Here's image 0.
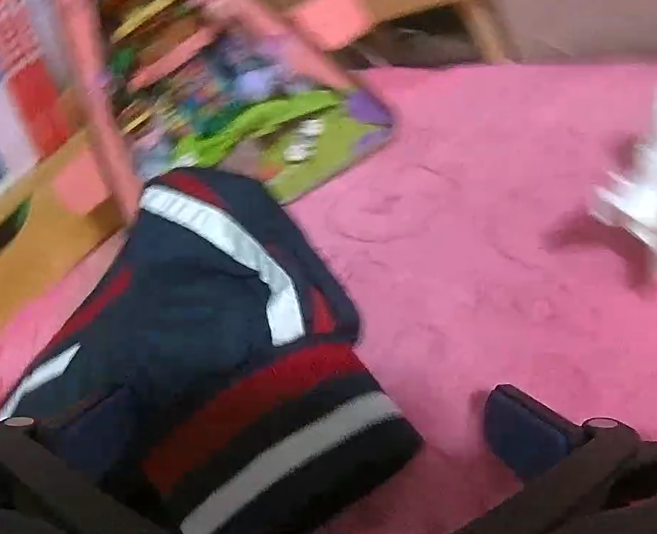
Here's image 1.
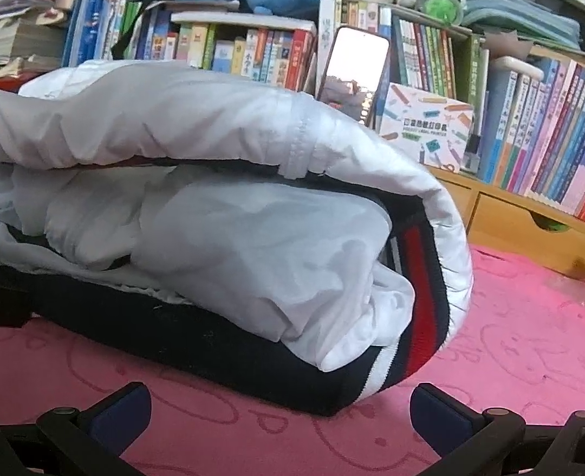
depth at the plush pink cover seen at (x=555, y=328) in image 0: 15 centimetres
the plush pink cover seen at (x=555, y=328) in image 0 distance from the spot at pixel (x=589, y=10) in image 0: 23 centimetres
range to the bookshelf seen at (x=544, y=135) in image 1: 47 centimetres
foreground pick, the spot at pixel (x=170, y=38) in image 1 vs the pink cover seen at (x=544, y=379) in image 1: The pink cover seen at (x=544, y=379) in image 1
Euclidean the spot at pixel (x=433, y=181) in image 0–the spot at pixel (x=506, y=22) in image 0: 15 centimetres
